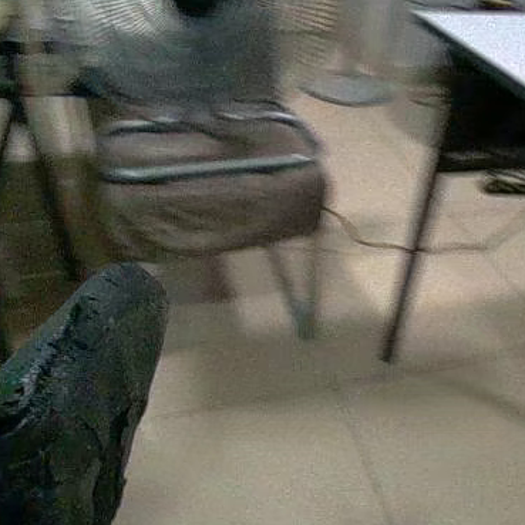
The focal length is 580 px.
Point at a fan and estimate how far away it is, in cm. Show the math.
Position in the image: (154, 0)
Edge pixels: (49, 14), (337, 14)
Span in the image = 337 - 49 = 288 px
Physical span ≈ 42.0 cm
Distance = focal length · physical span / span in the image = 580 · 42.0 / 288 = 84.6 cm
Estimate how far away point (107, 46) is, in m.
0.845
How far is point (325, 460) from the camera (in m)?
0.899
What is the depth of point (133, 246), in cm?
88.9
